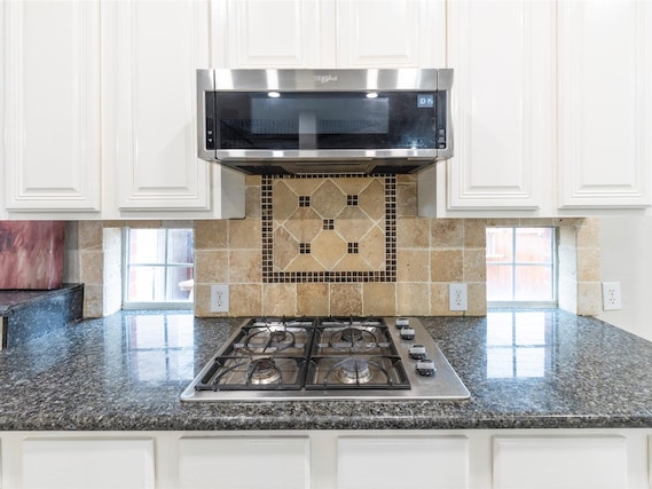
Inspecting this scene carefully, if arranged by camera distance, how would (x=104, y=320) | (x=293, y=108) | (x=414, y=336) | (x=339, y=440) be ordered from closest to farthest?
(x=339, y=440) → (x=293, y=108) → (x=414, y=336) → (x=104, y=320)

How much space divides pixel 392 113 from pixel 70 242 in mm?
1428

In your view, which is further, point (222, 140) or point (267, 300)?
point (267, 300)

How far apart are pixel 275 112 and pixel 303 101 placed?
9 centimetres

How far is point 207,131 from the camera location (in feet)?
3.69

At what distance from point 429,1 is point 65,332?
68.3 inches

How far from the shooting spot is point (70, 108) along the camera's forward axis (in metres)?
1.31

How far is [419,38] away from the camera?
1282 mm

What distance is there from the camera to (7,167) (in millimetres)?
1316

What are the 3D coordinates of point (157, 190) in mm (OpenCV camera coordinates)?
(-564, -180, 1318)

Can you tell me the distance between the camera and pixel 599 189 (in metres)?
1.28

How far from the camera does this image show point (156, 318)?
5.39 feet

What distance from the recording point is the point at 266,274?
1635mm

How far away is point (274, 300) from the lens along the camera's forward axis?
1635mm

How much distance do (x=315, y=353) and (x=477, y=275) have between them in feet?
2.63

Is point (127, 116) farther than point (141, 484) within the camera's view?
Yes

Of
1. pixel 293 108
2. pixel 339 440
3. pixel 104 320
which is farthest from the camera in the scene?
pixel 104 320

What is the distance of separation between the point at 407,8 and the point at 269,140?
0.66 m

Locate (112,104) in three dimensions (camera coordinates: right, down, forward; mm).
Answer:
(-714, -469, 1320)

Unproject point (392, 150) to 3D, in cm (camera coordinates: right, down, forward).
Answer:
(19, -27, 111)

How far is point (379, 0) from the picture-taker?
128 centimetres

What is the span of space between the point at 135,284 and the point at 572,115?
187cm

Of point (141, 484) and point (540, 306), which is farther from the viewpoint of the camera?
point (540, 306)
